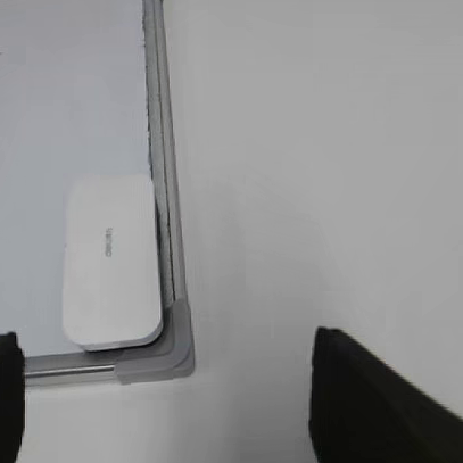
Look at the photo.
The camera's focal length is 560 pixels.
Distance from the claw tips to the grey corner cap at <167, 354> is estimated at 0.228 m.
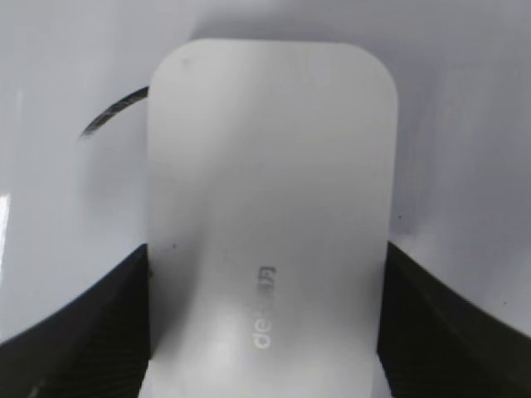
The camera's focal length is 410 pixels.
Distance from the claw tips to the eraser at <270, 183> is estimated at 0.032 m.
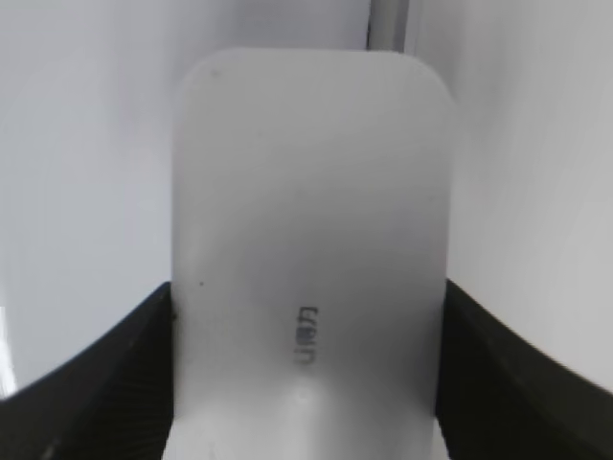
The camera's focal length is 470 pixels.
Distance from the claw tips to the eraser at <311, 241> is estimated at 0.028 m.
